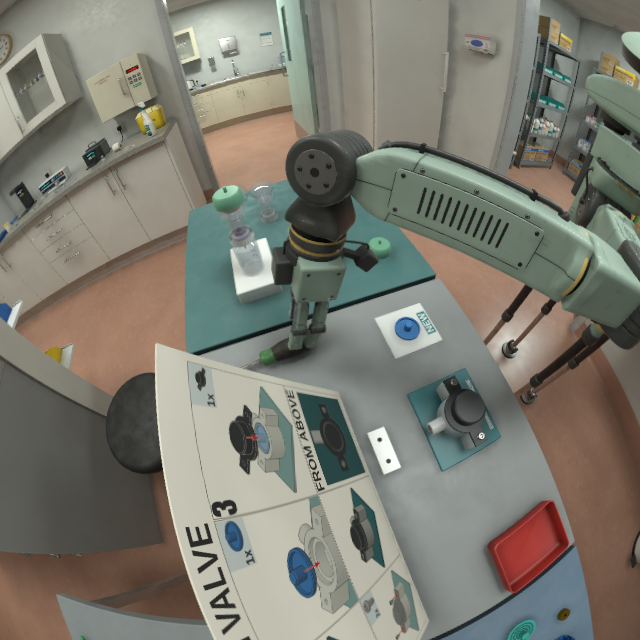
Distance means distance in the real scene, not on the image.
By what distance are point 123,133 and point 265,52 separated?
3.86 m

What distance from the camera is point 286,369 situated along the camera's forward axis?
1.535 ft

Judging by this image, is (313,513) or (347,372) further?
(347,372)

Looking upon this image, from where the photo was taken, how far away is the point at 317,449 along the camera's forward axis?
0.30m

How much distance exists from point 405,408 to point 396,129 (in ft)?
6.83

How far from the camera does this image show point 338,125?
211.3 cm

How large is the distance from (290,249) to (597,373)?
1.97 m

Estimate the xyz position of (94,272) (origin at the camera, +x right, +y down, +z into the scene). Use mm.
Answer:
(-2029, -427, 1873)

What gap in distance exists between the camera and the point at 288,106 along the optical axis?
3.97 metres

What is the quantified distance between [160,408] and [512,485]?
0.49 metres

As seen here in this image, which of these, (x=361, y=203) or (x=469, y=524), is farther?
(x=469, y=524)

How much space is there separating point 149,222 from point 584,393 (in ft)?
10.32

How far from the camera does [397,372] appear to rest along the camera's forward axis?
44.6 cm

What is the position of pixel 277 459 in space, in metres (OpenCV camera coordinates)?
(-0.041, 0.133, 0.238)

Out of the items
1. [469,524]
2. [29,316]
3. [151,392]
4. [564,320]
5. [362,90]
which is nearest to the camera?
[469,524]

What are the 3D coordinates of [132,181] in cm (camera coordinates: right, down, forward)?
(-129.2, -95.4, 142.3)

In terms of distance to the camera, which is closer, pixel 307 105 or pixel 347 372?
pixel 347 372

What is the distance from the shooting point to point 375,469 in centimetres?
36.3

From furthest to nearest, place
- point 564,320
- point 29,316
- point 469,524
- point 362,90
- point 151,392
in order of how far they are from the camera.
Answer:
point 29,316 > point 362,90 > point 564,320 > point 151,392 > point 469,524

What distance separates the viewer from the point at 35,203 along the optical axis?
1.32 m

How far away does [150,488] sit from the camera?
3.274 ft

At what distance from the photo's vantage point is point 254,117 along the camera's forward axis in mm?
3962

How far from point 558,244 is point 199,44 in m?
5.88
